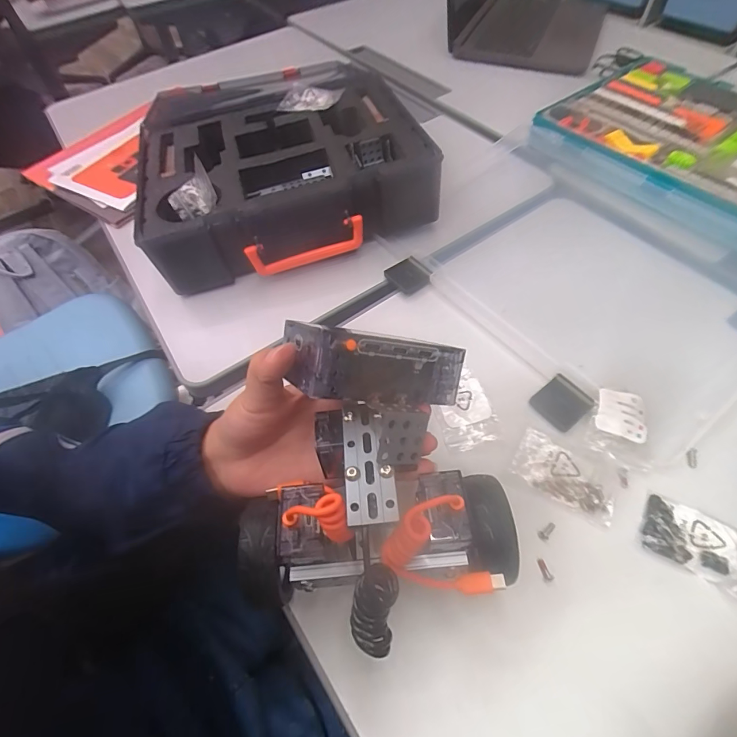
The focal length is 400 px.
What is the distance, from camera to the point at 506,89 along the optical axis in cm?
71.8

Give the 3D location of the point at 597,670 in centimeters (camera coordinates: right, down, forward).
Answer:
(14.0, 18.4, 24.3)

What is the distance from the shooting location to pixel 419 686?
9.67 inches

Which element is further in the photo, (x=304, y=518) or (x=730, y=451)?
(x=730, y=451)

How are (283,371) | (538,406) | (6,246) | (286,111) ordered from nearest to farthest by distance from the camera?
(283,371) → (538,406) → (286,111) → (6,246)

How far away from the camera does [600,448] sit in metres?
0.305

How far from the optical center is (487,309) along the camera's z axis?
38.8 cm

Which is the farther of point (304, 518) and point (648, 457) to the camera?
point (648, 457)

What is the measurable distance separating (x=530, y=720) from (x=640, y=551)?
0.424ft

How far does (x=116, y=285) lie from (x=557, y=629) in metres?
1.171

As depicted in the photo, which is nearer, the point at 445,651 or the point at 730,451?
the point at 445,651

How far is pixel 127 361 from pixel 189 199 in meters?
0.407

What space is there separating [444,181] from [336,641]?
1.530 feet

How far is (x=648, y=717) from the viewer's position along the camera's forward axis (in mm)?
230

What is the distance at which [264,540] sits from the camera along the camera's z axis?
0.229m

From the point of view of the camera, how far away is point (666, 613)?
10.08 inches

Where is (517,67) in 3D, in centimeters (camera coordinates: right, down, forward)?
(25.9, -52.4, 69.3)

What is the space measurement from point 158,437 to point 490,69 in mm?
807

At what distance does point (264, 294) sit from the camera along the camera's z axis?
1.393 feet

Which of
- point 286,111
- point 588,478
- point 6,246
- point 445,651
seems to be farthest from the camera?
point 6,246

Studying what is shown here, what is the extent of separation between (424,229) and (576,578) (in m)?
0.346

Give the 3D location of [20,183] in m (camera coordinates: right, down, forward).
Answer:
(-1.463, -0.777, 1.671)

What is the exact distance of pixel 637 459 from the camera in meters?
0.300
